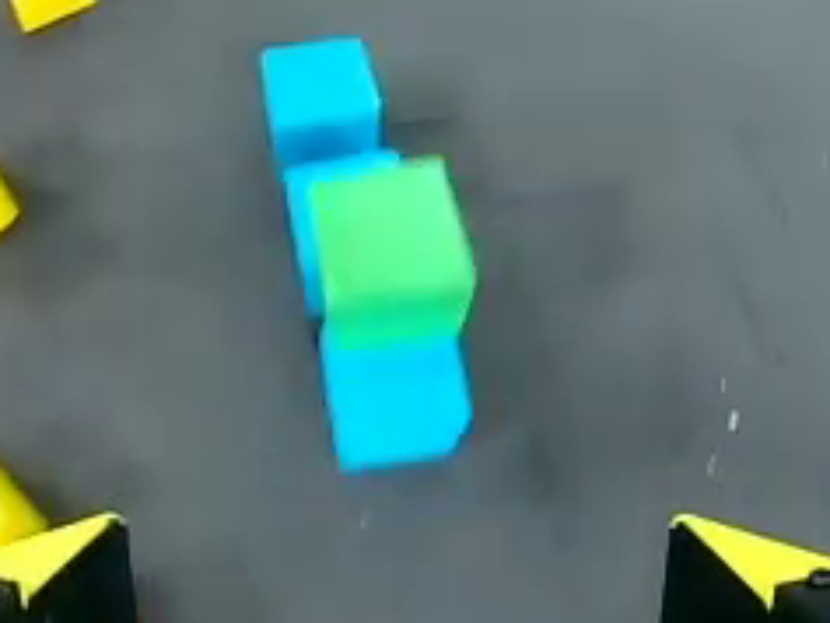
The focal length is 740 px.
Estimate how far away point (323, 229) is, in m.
0.145
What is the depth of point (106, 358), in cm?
18.9
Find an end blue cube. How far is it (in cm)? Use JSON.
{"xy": [320, 85], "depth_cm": 20.2}
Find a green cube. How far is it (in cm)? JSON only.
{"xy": [390, 232], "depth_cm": 14.5}
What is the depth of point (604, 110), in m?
0.240
